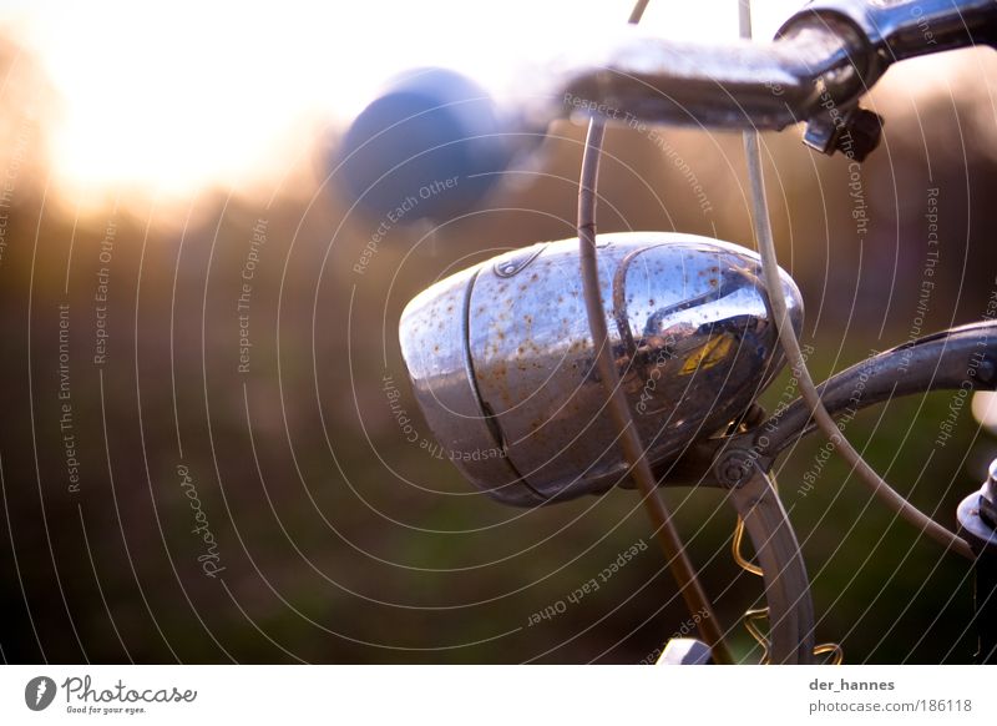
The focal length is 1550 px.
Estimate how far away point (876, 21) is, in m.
0.407
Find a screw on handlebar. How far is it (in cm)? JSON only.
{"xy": [845, 132], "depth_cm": 43.3}
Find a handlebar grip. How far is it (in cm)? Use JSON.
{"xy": [423, 149], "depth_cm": 39.3}
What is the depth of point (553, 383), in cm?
46.6
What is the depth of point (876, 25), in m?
0.407
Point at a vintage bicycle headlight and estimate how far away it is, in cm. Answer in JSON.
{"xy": [550, 374], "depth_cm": 46.6}
